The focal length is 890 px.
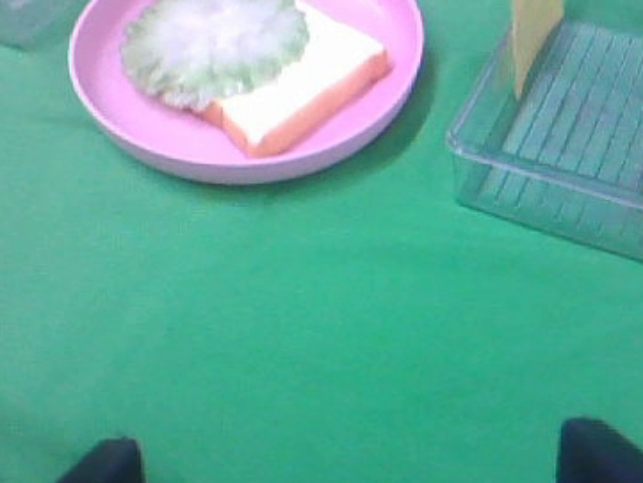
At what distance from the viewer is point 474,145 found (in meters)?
0.445

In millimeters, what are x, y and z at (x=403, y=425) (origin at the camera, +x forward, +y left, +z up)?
(392, -36, -81)

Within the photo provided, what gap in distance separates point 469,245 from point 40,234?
0.740 ft

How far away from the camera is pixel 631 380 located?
1.312 feet

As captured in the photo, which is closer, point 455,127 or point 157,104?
point 455,127

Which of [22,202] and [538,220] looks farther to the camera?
[22,202]

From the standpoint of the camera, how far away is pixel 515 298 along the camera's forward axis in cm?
43.2

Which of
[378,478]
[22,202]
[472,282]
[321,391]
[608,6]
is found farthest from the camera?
[608,6]

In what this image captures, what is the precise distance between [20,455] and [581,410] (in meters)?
0.251

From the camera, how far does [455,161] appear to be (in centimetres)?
44.6

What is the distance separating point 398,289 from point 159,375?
0.122m

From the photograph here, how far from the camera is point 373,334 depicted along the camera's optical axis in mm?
423

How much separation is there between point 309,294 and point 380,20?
204mm

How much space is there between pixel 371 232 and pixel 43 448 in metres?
0.190

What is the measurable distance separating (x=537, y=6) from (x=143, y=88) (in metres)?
0.233

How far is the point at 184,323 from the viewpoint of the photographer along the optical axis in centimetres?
43.4

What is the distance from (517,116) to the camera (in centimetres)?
51.1

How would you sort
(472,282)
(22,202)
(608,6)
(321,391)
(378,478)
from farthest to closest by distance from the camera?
(608,6), (22,202), (472,282), (321,391), (378,478)

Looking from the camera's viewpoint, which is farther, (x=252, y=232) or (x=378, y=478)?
(x=252, y=232)

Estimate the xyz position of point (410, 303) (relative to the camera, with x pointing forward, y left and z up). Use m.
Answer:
(0.433, -0.044, -0.031)

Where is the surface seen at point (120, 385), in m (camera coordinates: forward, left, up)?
(0.413, 0.093, -0.067)

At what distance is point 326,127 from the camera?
506 millimetres

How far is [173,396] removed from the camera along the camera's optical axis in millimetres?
408
